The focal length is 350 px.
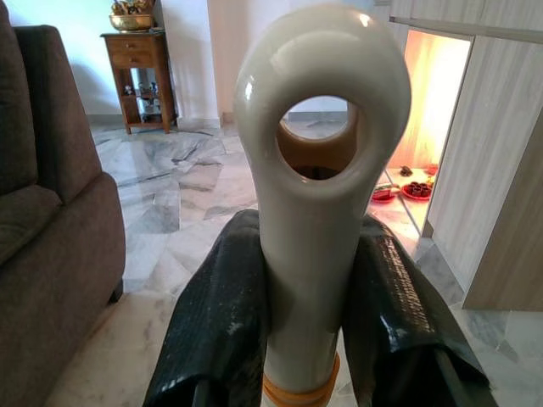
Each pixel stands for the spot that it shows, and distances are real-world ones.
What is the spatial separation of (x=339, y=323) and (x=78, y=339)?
96.9 centimetres

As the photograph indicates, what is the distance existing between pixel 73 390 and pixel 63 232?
0.402 m

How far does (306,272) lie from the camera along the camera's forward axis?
0.068 meters

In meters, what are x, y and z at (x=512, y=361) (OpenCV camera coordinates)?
(0.633, 0.423, 0.919)

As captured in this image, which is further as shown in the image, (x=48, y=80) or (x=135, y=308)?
(x=135, y=308)

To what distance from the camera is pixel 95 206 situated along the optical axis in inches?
34.87

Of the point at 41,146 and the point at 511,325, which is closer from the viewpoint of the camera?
the point at 41,146

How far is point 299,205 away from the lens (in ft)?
0.201

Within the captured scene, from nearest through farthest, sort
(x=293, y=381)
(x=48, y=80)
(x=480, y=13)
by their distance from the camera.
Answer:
(x=293, y=381), (x=48, y=80), (x=480, y=13)

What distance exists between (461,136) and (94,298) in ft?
3.886

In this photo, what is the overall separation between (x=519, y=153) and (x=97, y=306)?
1.145 m

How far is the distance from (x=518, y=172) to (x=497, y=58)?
32.9 cm

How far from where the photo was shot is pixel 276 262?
0.070m

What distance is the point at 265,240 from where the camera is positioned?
0.231 ft

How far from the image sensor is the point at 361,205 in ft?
0.215

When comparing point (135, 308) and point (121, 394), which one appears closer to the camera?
point (121, 394)

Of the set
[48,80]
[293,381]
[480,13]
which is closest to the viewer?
[293,381]

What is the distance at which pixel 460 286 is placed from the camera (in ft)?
3.775

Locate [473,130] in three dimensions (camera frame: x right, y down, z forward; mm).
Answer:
(597, -220, 1038)

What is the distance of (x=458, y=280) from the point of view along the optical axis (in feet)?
3.624

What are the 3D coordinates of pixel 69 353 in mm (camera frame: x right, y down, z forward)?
(-491, 360, 824)

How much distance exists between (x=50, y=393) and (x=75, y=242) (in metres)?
0.386

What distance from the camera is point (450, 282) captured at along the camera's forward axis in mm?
1170
